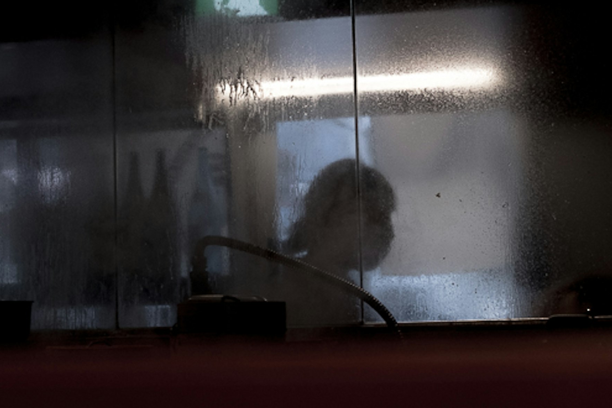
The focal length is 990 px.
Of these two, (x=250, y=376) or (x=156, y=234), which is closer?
(x=250, y=376)

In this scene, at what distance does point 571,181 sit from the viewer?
2863mm

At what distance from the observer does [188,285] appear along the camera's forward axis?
3.03 m

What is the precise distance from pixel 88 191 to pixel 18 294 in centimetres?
40

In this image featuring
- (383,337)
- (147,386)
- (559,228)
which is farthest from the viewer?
(559,228)

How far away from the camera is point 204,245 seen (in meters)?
2.23

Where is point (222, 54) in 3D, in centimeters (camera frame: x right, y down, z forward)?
(-26, -47, 306)

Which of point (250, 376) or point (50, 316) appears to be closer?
point (250, 376)

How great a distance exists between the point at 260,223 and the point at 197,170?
26 cm

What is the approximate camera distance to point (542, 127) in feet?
9.46

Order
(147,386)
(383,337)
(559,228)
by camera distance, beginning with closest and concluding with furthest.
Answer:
(147,386), (383,337), (559,228)

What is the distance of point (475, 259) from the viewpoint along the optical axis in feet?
9.53

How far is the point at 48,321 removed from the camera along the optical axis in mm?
3140

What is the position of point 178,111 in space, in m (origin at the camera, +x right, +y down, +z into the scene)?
(-0.40, -0.29, 3.07)

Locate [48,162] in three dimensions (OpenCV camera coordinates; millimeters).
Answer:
(-840, -134, 3170)

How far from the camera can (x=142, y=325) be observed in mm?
3081

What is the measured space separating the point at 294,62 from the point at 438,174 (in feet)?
1.83

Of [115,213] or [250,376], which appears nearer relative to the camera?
[250,376]

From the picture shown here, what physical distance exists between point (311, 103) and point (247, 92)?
0.67 feet

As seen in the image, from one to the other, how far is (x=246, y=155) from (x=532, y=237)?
87 cm

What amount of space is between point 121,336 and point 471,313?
1.31 m

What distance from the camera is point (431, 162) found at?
2.94 metres

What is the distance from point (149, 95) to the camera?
3.10 metres
